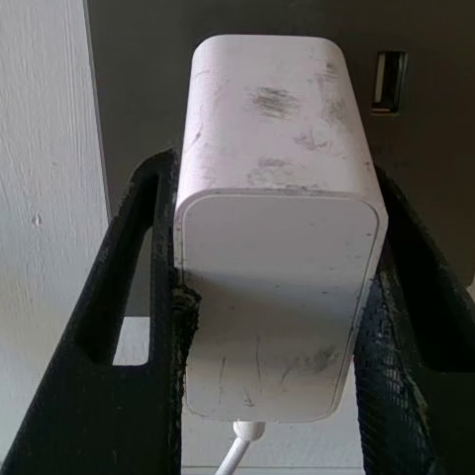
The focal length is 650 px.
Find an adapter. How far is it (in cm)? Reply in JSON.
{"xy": [277, 234], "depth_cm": 8.9}
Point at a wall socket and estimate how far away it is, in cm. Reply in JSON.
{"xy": [460, 136], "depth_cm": 12.9}
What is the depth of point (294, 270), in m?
0.09
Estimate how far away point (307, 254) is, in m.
0.09
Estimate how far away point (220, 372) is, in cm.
10.7
